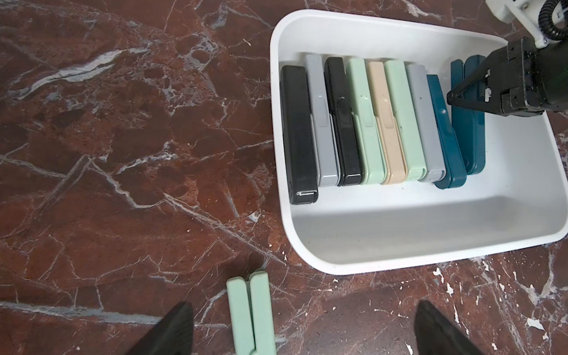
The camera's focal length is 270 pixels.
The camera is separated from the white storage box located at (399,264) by 234mm.
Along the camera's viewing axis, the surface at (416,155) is 307mm out.
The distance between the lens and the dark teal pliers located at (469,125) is 323mm.
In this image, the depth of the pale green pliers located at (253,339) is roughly 247mm.
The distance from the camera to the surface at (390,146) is 301mm.
